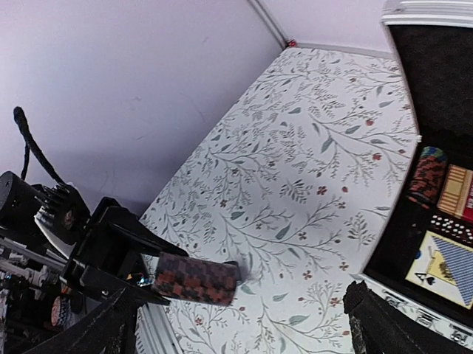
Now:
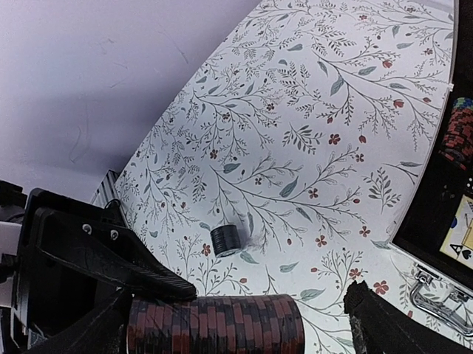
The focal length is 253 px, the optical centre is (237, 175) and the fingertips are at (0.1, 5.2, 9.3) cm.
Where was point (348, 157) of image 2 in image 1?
[332, 205]
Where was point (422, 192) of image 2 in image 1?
[390, 230]
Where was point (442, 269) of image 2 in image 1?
[407, 294]
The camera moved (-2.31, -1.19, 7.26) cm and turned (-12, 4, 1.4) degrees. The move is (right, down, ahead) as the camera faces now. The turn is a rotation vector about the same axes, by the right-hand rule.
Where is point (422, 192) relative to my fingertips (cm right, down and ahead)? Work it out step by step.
Same point in image 1: (390, 230)
Lens distortion: too large to triangulate
Estimated depth: about 21.2 cm
Right of the camera: about 19.1 cm
Down from the camera: about 1.8 cm
From the fingertips = (right, down, depth) - fingertips = (19.1, 1.8, 21.2) - (0.1, 5.2, 9.3) = (19.0, -3.4, 11.9) cm
Is that point where the fingertips would close? no
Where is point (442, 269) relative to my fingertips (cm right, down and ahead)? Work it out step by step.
Same point in image 1: (407, 294)
Lens distortion: too large to triangulate
Estimated depth: about 17.4 cm
Right of the camera: about 19.6 cm
Down from the camera: about 9.0 cm
From the fingertips = (right, down, depth) - fingertips = (19.6, 9.0, 17.4) - (0.1, 5.2, 9.3) = (19.5, 3.8, 8.1) cm
Is that point where the fingertips would close? no
